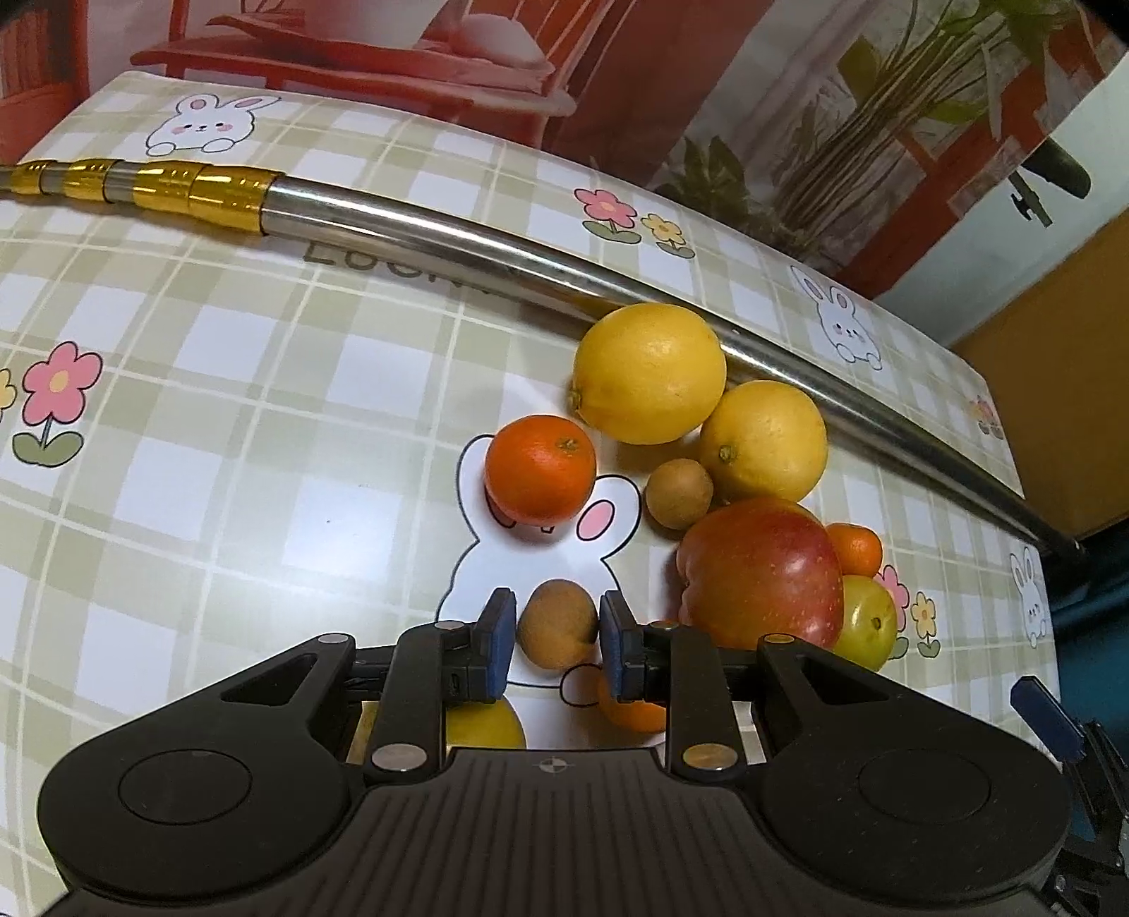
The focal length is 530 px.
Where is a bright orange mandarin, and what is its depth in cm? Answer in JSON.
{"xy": [541, 468], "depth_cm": 16.8}
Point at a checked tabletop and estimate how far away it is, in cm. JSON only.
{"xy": [211, 422], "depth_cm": 15.8}
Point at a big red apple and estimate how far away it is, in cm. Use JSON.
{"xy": [763, 572], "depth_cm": 15.9}
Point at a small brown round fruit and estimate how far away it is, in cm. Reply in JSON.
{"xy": [557, 623], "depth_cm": 15.6}
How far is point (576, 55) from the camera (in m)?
0.371
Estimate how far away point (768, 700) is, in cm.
8.3
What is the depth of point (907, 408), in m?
0.339
